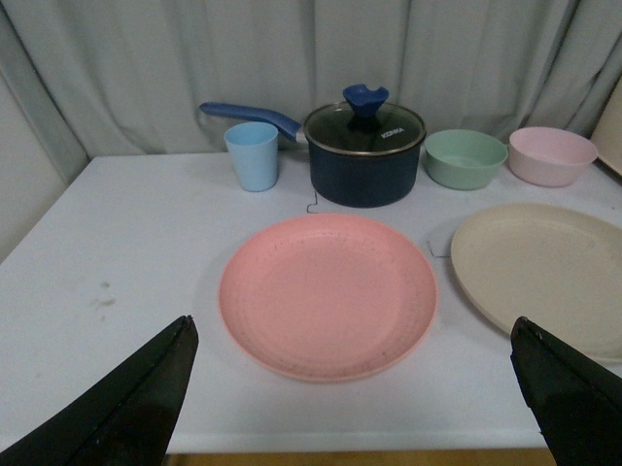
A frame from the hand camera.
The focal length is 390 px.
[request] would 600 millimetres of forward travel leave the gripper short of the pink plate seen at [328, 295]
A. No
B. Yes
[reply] A. No
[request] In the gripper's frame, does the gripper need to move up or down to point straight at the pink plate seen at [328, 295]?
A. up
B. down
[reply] B. down
